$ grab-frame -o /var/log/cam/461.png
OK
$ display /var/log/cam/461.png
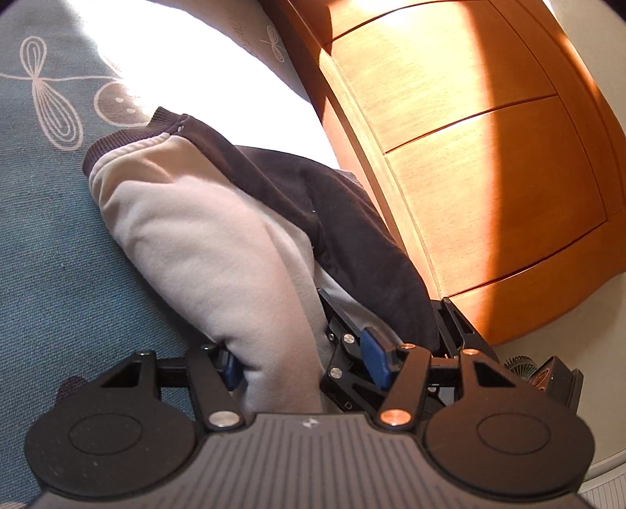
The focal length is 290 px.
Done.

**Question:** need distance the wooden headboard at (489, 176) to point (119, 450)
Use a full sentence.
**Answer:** The Euclidean distance from the wooden headboard at (489, 176) to point (119, 450) measures 20.1 in.

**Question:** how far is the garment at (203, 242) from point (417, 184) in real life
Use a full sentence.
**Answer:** Point (417, 184) and the garment at (203, 242) sit about 16.1 in from each other.

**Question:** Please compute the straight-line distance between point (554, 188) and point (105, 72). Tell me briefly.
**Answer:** As the crow flies, point (554, 188) to point (105, 72) is 24.2 in.

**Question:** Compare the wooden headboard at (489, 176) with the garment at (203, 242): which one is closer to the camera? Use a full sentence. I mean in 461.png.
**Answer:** Measured from the camera, the closer of the wooden headboard at (489, 176) and the garment at (203, 242) is the garment.

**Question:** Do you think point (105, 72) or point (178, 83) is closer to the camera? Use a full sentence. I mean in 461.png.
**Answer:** Between point (178, 83) and point (105, 72), the nearer to the camera turns out to be point (105, 72).

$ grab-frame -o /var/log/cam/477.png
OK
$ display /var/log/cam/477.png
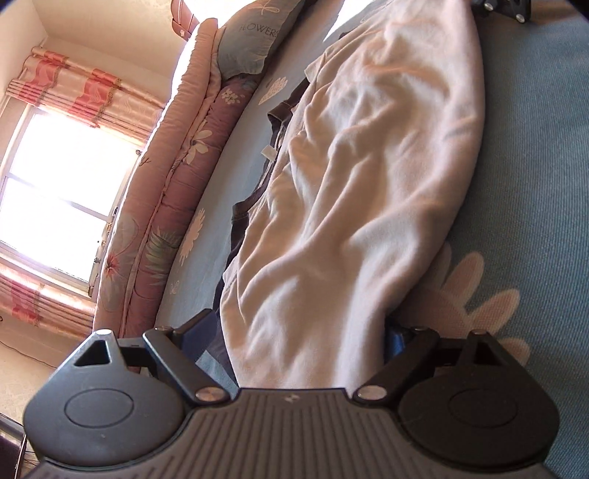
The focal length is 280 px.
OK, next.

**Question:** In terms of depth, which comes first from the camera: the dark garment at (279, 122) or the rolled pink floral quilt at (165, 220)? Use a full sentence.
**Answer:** Looking at the dark garment at (279, 122) and the rolled pink floral quilt at (165, 220), what sits nearer the lens is the dark garment.

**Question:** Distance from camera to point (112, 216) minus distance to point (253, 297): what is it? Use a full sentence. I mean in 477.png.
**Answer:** The front-to-back separation from point (253, 297) back to point (112, 216) is 69.8 in.

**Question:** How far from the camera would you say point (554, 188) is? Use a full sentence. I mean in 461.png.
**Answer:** From where the picture was taken, point (554, 188) is about 13.9 in away.

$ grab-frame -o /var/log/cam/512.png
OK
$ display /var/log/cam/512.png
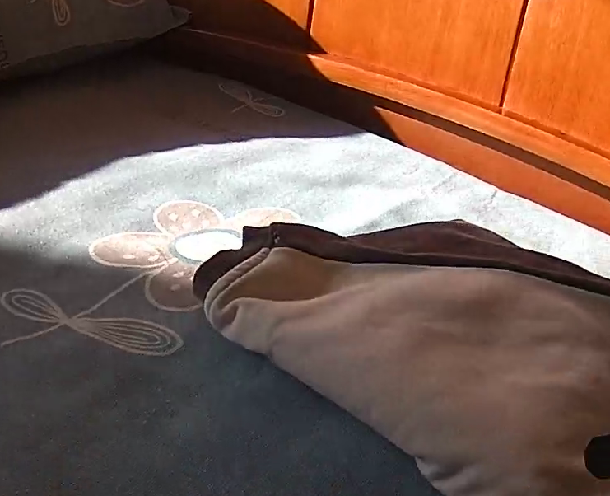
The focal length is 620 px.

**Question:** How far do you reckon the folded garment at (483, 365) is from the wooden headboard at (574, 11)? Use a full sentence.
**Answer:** The Euclidean distance from the folded garment at (483, 365) to the wooden headboard at (574, 11) measures 16.2 in.

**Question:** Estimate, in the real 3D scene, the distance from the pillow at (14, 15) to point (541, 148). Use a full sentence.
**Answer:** The Euclidean distance from the pillow at (14, 15) to point (541, 148) measures 24.4 in.

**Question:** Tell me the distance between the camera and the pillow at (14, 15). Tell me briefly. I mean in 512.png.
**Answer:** The pillow at (14, 15) is at a depth of 26.2 in.

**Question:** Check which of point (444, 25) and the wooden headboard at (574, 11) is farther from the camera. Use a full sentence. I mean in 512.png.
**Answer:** From the camera's viewpoint, the farther of point (444, 25) and the wooden headboard at (574, 11) is point (444, 25).

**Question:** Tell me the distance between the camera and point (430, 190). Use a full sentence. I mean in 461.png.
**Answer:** From where the picture was taken, point (430, 190) is about 17.0 in away.

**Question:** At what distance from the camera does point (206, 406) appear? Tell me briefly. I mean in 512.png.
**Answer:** The distance between the lens and point (206, 406) is 12.0 in.

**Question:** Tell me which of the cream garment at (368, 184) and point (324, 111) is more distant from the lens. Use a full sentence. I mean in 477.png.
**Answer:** As for the cream garment at (368, 184) and point (324, 111), the farther away is point (324, 111).

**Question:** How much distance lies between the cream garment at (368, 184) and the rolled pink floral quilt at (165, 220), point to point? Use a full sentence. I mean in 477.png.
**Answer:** A straight line from the cream garment at (368, 184) to the rolled pink floral quilt at (165, 220) would be 27.6 in long.

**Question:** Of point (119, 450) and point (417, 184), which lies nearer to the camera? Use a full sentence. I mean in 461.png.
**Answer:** Measured from the camera, the closer of point (119, 450) and point (417, 184) is point (119, 450).

